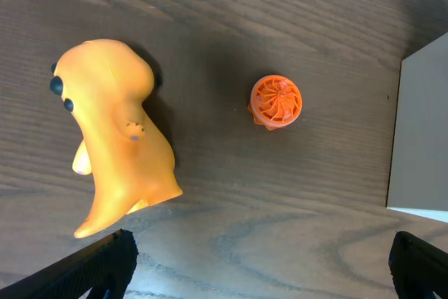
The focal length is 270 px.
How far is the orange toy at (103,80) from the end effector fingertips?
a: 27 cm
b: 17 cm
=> b: 17 cm
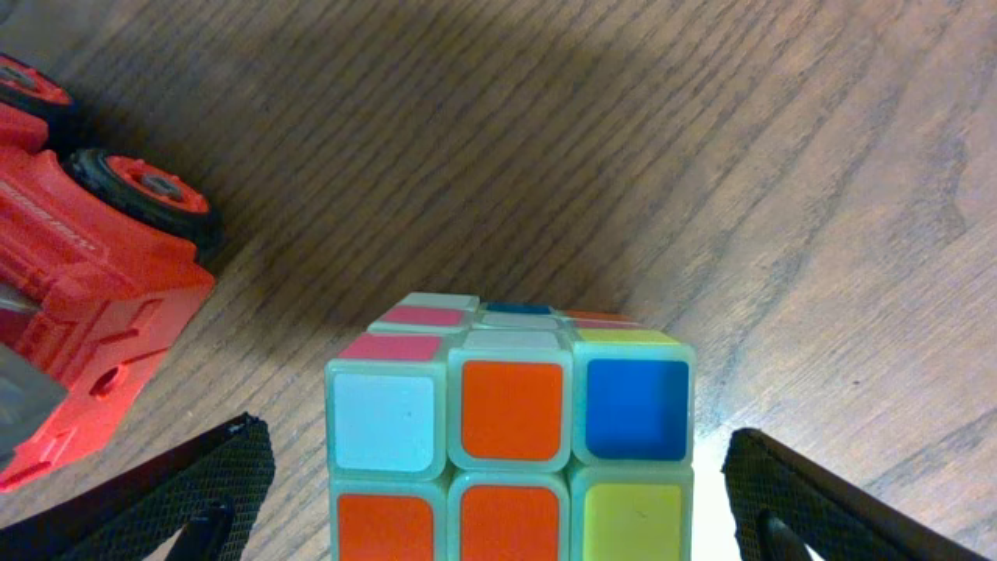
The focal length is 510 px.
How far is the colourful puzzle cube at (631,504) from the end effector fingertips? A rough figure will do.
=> 3 cm
